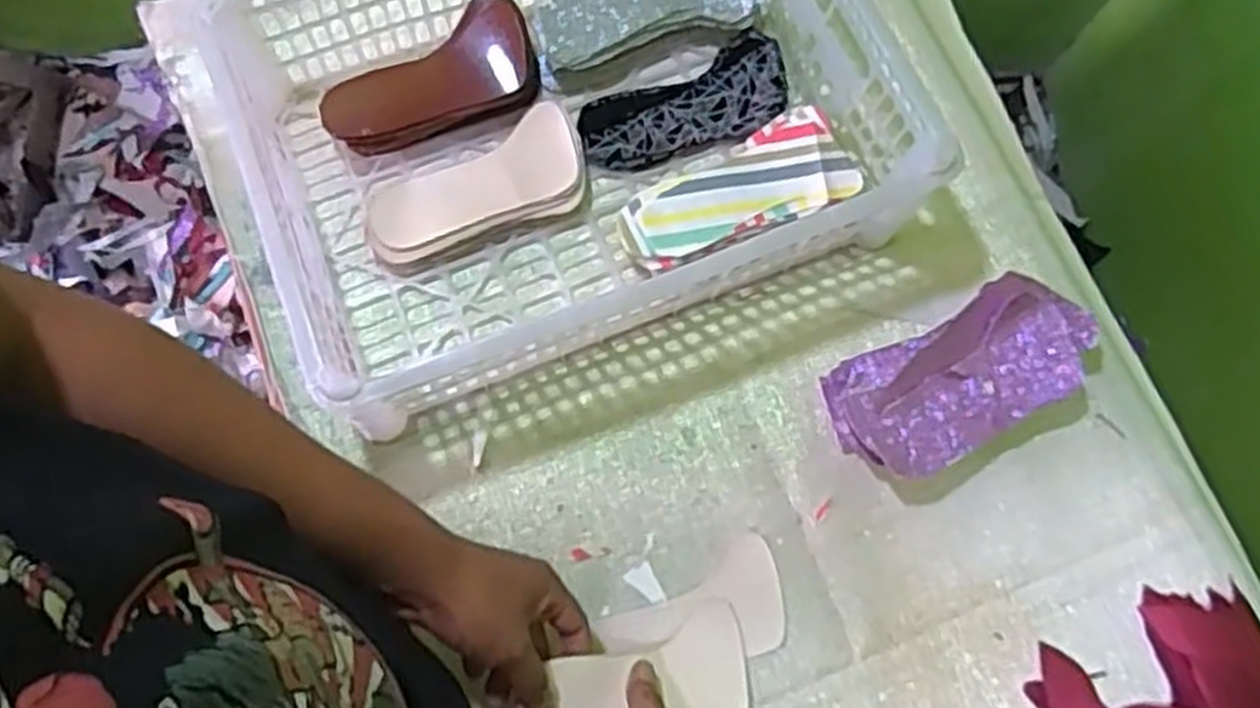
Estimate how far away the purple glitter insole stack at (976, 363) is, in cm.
69.1
